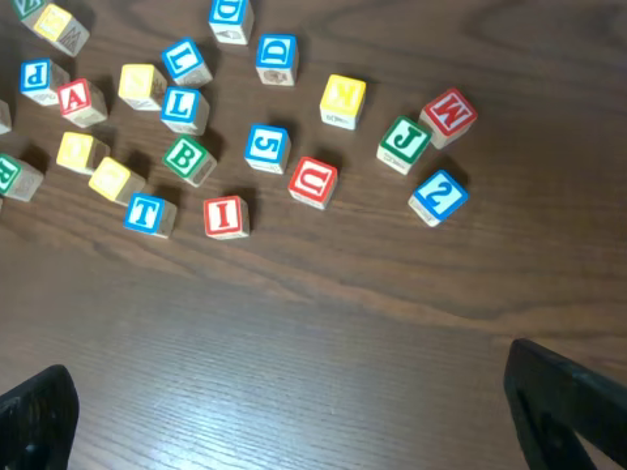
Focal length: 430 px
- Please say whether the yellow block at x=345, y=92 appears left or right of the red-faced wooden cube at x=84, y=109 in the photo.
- right
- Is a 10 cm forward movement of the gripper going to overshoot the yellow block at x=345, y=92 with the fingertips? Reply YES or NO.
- NO
